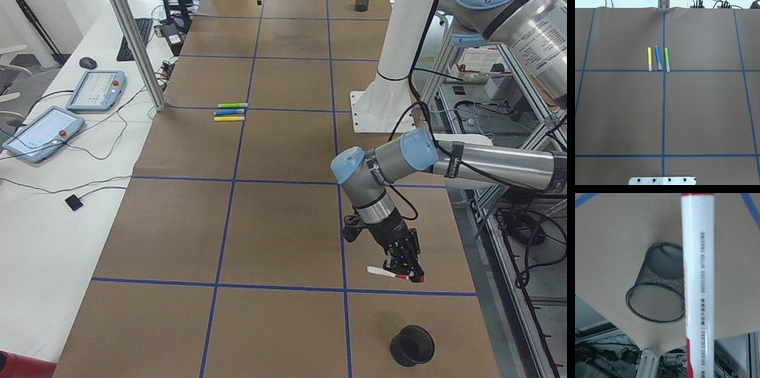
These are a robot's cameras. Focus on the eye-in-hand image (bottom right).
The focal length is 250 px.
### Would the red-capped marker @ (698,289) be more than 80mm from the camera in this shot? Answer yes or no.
Yes.

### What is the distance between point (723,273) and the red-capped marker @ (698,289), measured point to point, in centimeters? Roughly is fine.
33cm

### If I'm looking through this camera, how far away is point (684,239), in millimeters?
The depth is 113mm.

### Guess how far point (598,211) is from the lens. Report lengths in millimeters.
It's about 391mm away.

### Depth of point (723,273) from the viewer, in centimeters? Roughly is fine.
It's roughly 44cm from the lens.

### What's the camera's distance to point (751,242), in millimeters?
379mm or so.

